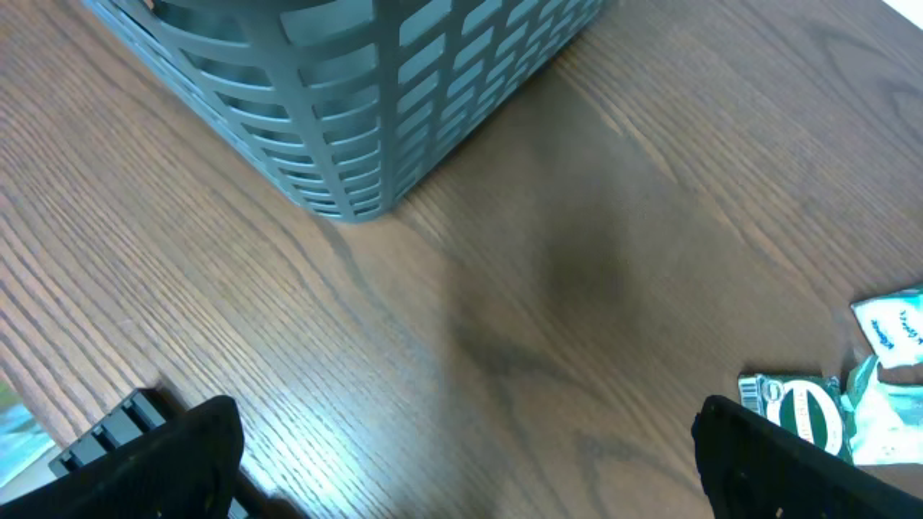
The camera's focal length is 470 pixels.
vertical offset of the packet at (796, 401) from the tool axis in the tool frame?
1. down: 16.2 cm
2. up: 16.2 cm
1
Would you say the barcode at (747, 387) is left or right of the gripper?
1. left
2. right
2
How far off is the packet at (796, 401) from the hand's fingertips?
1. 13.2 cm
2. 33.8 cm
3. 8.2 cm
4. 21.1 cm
2
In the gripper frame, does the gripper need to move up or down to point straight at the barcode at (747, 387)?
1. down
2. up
1
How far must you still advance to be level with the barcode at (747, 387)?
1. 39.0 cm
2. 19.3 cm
2
